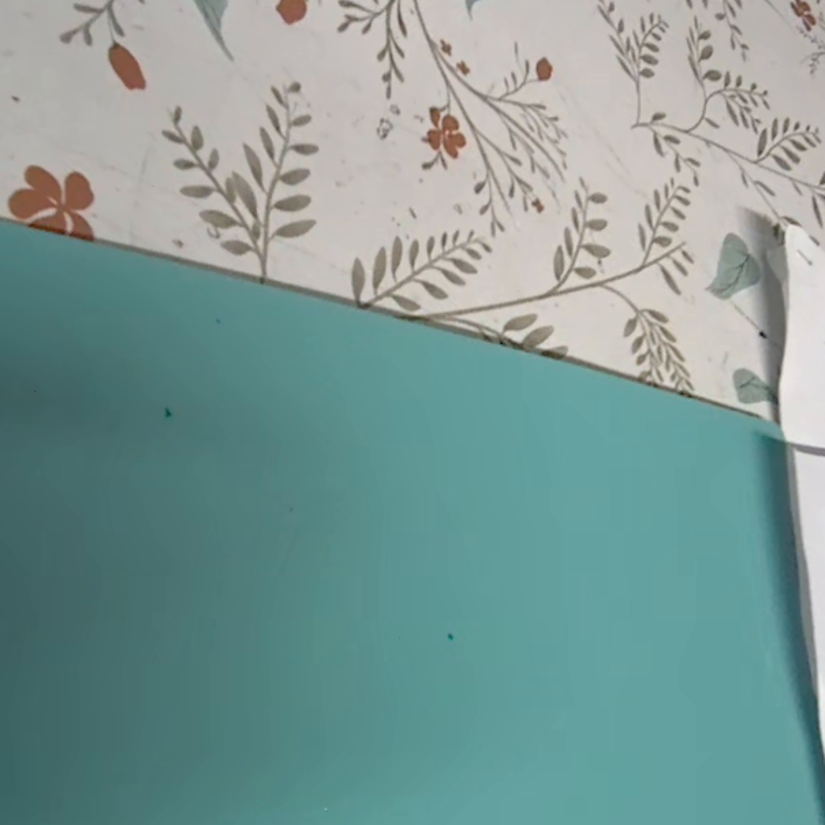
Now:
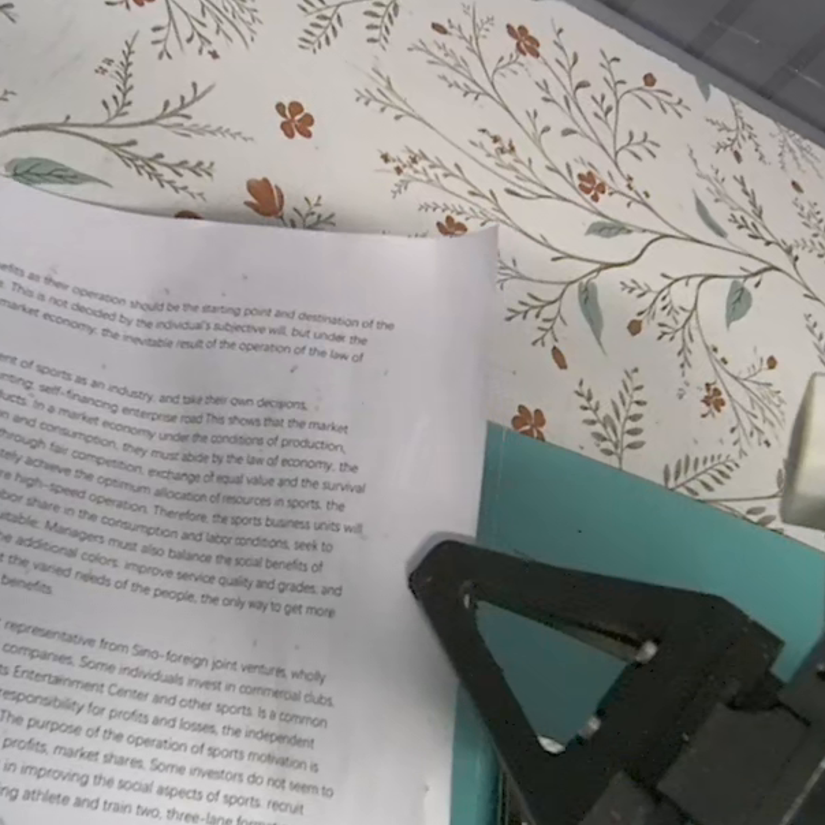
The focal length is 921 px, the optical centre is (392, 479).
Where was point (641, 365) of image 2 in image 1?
[306, 78]
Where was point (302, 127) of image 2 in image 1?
out of view
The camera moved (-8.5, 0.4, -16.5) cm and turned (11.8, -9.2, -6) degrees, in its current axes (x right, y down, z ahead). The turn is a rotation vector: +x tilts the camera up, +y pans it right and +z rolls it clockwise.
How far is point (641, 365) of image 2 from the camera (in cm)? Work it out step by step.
In image 1: (306, 78)
Lens distortion: small, but non-square pixels can throw off triangulation
Depth by eye ≈ 39.7 cm
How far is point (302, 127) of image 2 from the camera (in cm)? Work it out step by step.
In image 1: out of view, so can't triangulate
Depth by eye ≈ 35.5 cm
